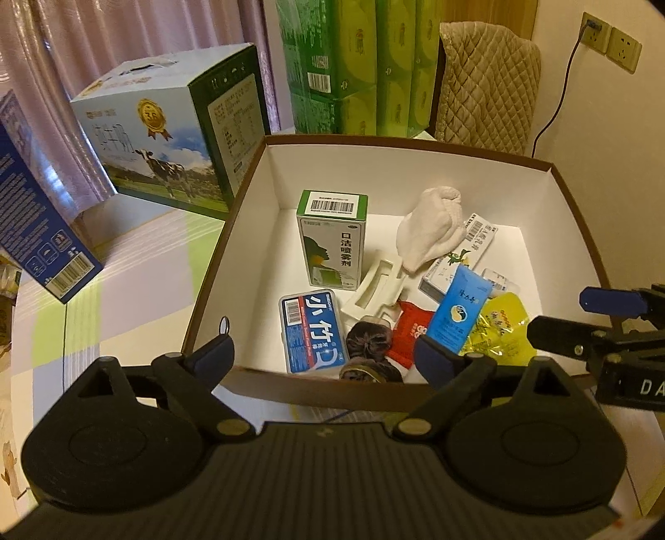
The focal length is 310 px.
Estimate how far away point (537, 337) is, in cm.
14.5
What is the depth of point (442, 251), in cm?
31.0
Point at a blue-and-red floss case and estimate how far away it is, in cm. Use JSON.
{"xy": [314, 332], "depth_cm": 27.4}
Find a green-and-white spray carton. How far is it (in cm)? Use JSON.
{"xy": [333, 241], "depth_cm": 26.6}
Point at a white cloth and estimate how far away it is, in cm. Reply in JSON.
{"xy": [432, 233], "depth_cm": 30.3}
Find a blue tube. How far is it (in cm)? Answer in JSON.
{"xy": [457, 316], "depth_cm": 28.1}
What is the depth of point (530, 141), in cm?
72.3
